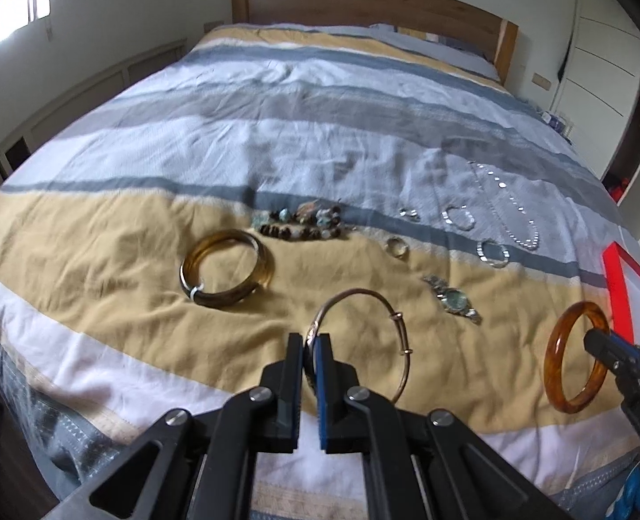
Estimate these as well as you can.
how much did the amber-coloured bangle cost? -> can't tell from a photo
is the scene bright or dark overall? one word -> Bright
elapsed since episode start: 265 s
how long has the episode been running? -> It's been running for 265 s.
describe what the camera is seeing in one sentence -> A black two-jaw gripper is positioned at a metal bangle over a striped bed, with other bracelets and jewelry spread around on the cover.
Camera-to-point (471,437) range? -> 2.0 in
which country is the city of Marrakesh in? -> Morocco
